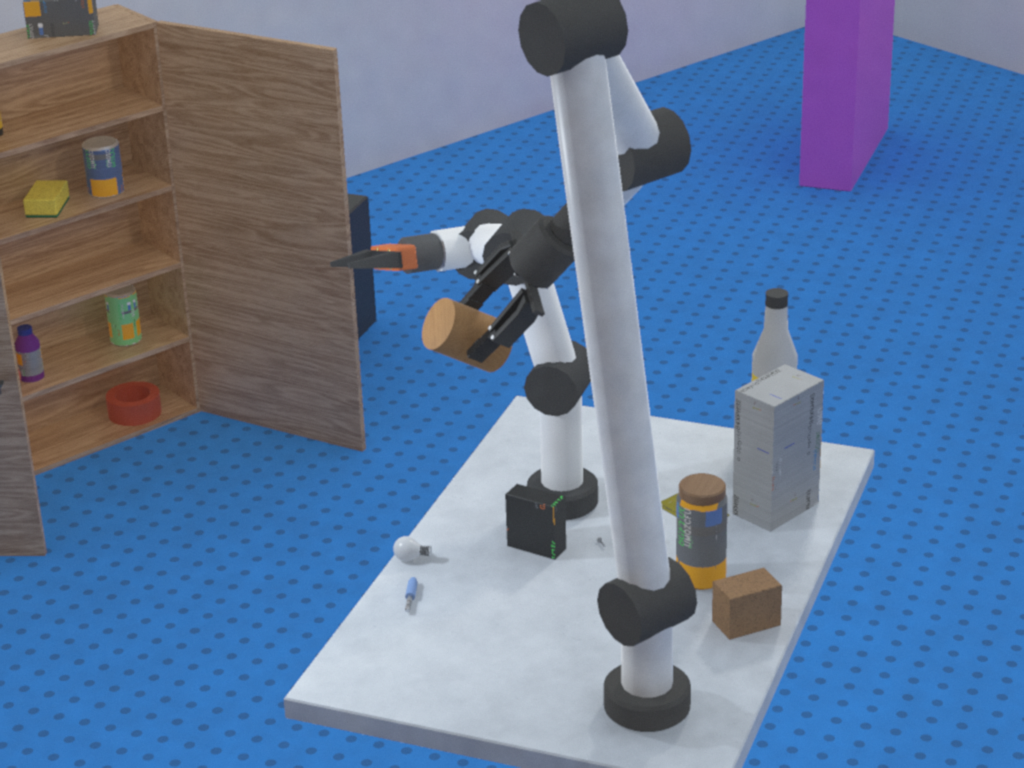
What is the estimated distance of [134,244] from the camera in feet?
14.931

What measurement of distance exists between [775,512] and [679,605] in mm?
433

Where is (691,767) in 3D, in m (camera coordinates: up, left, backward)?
(-0.414, -0.194, -2.297)

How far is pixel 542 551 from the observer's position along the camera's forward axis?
2.672 m

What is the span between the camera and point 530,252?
7.702 ft

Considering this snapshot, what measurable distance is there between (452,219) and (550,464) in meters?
2.837

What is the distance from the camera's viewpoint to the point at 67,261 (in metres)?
4.464

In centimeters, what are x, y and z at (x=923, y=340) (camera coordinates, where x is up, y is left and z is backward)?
(9.9, -93.5, -482.8)

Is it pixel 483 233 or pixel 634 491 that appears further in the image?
pixel 483 233

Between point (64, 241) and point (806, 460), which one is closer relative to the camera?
point (806, 460)

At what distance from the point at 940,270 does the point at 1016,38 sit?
145.6 centimetres

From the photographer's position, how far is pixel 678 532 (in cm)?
257.7

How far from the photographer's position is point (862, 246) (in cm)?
528.8

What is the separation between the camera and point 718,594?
2.504 meters

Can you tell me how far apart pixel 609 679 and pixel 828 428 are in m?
2.186

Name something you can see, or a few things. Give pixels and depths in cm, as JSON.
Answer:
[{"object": "box", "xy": [536, 521], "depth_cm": 265.5}, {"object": "jar", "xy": [702, 528], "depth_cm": 255.1}]

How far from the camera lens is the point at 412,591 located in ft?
8.513

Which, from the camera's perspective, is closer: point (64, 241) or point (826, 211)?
point (64, 241)
